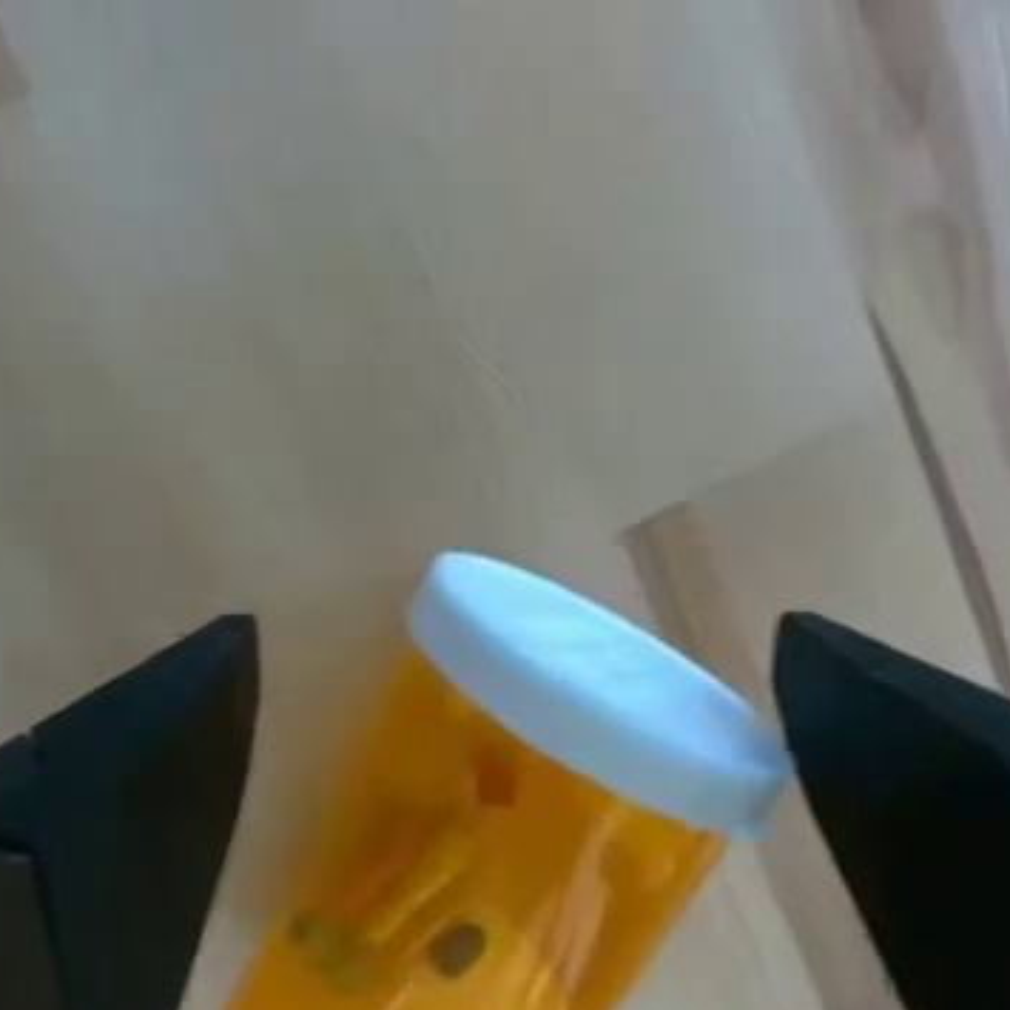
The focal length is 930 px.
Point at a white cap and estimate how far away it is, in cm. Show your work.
Pixel: (593, 692)
Edges: (419, 595), (775, 792)
Size in pixels = √((775 - 419)² + (792 - 595)²) = 407 px
Physical size ≈ 4.3 cm
Distance = focal length · physical size / size in pixels = 930 · 4.3 / 407 = 9.8 cm
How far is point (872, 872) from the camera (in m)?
0.088
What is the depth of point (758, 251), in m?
0.117
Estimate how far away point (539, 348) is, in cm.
11.6
